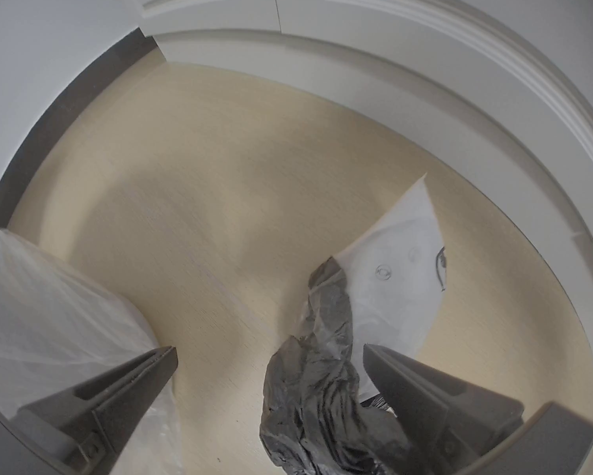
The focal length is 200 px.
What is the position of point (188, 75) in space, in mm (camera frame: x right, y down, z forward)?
(-202, -328, 306)

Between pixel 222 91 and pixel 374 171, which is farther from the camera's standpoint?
pixel 222 91

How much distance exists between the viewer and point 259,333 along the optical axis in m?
0.164

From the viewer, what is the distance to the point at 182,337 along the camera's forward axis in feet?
0.534

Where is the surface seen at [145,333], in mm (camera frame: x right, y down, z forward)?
(-152, 97, 159)

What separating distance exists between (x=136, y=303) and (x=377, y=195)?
279mm

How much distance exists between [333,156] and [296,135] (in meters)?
0.052

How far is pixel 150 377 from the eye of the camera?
5.4 centimetres

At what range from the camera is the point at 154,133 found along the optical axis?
10.00 inches

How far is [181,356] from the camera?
157mm

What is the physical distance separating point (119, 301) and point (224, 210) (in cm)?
16.0

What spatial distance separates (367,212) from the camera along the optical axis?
0.642ft

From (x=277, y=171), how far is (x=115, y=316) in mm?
244

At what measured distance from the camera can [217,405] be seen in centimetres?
14.2

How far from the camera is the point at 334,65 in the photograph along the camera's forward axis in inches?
7.51

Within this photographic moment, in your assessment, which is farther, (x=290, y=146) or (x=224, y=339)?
(x=290, y=146)

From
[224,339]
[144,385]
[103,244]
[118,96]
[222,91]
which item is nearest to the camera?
[144,385]

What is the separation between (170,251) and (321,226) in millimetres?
160

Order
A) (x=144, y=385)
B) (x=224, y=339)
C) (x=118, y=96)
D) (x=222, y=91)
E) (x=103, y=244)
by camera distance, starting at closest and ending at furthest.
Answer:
(x=144, y=385)
(x=224, y=339)
(x=103, y=244)
(x=222, y=91)
(x=118, y=96)

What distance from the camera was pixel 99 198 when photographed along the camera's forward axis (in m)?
0.221

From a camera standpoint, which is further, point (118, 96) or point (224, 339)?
point (118, 96)

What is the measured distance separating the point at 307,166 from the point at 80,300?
326 millimetres

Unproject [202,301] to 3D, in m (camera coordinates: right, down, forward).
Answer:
(-0.088, 0.061, 0.174)
